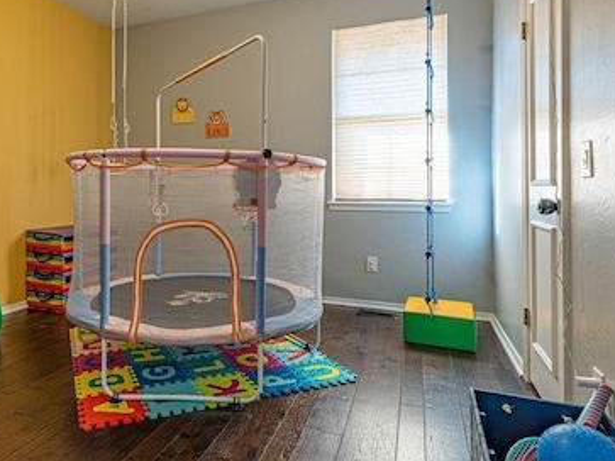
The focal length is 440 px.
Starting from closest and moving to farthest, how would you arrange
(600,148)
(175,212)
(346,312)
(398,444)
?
1. (600,148)
2. (398,444)
3. (175,212)
4. (346,312)

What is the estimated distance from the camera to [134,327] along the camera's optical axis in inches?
76.1

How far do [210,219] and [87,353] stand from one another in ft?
3.85

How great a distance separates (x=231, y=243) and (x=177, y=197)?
15.4 inches

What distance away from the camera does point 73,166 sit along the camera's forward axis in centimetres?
205

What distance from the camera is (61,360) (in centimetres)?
243

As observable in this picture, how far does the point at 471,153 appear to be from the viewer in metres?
3.55

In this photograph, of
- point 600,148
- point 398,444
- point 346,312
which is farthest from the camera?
point 346,312

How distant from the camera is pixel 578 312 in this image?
180cm

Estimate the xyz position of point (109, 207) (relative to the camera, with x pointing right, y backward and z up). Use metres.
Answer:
(-0.95, -1.98, 0.11)

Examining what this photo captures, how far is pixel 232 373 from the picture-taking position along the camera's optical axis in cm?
239

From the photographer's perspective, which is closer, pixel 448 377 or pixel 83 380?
pixel 83 380

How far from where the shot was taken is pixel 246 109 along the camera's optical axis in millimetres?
4024

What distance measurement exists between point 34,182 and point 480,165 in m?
3.63

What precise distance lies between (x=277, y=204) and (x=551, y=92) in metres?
1.23

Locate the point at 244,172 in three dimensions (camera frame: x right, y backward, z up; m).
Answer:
(-0.31, -2.06, 0.28)

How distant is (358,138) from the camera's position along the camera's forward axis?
12.5 ft

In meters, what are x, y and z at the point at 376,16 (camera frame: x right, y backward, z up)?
(0.53, -3.64, 1.74)

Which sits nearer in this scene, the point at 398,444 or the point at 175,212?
the point at 398,444

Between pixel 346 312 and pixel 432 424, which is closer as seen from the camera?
pixel 432 424

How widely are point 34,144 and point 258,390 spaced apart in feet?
9.57

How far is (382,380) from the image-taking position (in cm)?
247

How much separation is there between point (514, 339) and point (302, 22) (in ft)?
9.45
